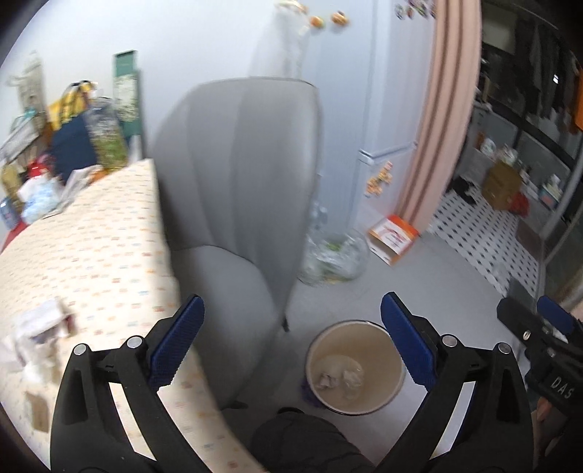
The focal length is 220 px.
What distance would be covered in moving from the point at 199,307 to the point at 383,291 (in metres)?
1.092

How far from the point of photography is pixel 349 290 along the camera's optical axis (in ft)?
3.428

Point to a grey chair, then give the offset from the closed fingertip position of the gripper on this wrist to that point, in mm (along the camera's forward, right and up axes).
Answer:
(237,182), offset (379, -126, 154)

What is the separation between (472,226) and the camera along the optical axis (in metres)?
1.403

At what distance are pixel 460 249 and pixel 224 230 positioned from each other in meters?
1.489

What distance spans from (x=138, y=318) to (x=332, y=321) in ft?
2.878

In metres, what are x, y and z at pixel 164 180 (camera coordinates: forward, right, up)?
(0.527, -0.342, 0.142)

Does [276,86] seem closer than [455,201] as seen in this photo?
Yes

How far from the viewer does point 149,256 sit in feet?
0.819

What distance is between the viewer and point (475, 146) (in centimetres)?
174.8

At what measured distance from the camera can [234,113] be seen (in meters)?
0.456

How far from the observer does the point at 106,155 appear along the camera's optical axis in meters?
0.392

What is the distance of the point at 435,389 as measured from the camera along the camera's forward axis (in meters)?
0.042

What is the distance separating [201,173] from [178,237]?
221 mm

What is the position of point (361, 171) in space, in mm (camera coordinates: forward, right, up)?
(868, 290, 253)

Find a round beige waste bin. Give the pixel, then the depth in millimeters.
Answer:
(379, 346), 517 millimeters

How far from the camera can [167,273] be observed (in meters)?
0.256

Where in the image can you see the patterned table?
(91, 247)

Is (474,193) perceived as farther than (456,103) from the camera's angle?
Yes

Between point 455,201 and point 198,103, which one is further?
point 455,201
